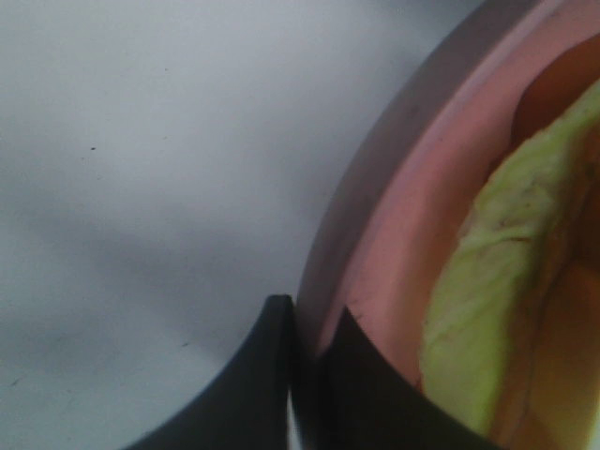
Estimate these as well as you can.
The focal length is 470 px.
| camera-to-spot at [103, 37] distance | 198 millimeters |
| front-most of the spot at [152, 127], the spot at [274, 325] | the spot at [274, 325] |
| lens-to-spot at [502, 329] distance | 119 millimeters |
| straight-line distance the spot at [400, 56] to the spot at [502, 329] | 179 millimeters |
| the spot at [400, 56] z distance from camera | 257 millimeters |
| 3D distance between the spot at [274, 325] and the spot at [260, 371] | 17 millimeters |
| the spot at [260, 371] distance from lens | 81 millimeters |
